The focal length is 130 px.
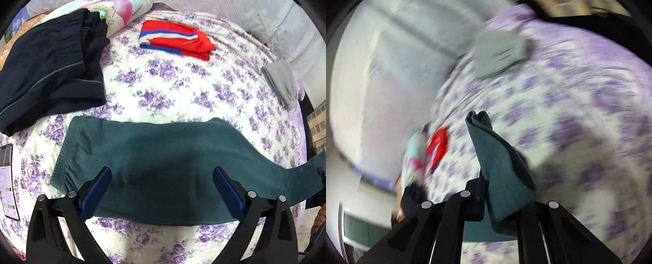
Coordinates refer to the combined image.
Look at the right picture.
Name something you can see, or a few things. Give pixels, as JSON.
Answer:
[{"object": "pants", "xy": [499, 162]}]

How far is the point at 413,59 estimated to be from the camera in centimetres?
44.5

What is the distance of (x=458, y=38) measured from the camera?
43.2 cm

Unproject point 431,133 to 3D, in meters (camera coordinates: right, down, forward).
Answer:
(-0.390, -0.035, 0.773)

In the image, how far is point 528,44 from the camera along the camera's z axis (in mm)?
335

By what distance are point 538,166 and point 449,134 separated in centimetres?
47.5

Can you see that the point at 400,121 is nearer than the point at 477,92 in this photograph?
No

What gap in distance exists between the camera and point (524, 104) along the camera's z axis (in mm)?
309

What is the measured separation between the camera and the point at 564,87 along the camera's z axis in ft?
0.75

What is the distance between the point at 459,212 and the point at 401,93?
0.78 m

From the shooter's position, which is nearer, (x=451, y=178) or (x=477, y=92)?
(x=451, y=178)

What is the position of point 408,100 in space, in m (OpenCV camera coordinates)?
(-0.497, -0.232, 0.625)

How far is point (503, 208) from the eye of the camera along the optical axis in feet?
0.22

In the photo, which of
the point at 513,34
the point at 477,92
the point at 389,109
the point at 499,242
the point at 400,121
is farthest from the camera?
the point at 400,121

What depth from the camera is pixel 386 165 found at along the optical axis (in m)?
0.93

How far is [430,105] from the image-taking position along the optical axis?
70.8 cm

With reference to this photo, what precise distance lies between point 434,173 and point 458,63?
57.4 cm

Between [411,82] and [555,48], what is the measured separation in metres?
0.69
